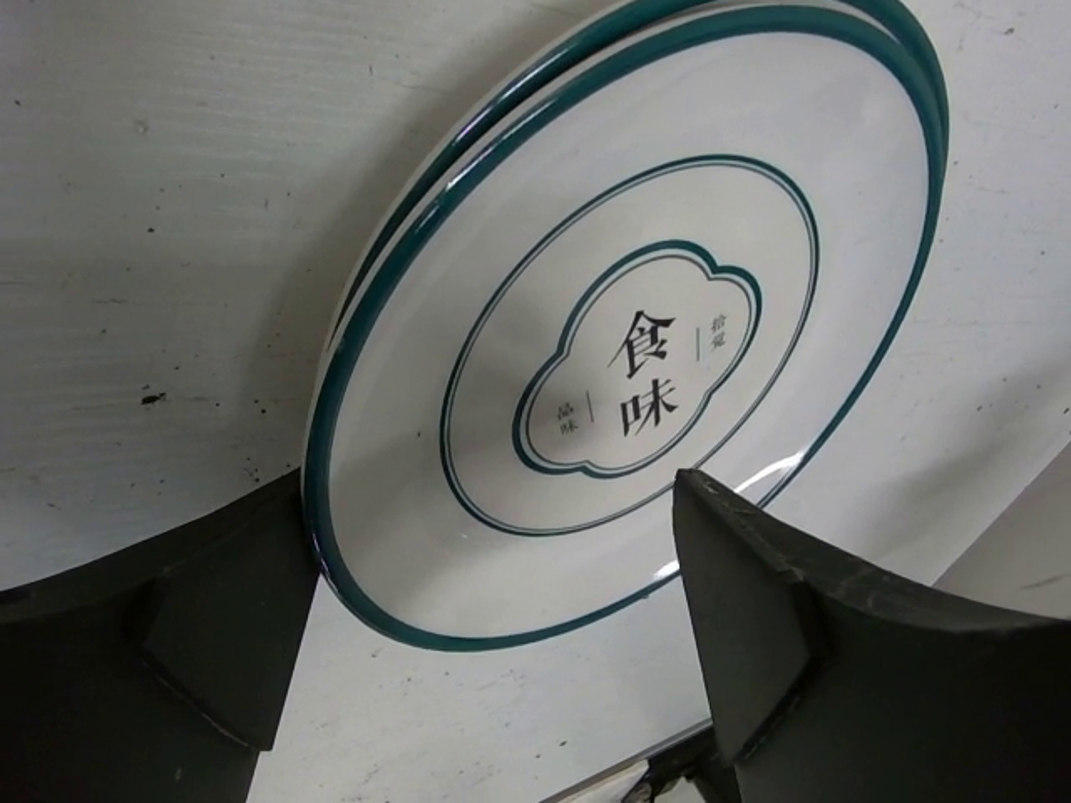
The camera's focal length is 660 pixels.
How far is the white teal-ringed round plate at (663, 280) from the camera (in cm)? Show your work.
Real size ≈ 17.2 cm
Edges: (324, 566), (928, 78)
Size in the image = √((928 - 324)² + (566 - 78)²) = 777 px
Depth = focal length × real size / size in the image = 660 × 17.2 / 777 = 14.6 cm
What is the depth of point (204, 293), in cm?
11.5
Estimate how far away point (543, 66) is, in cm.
10.0
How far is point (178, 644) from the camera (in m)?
0.09
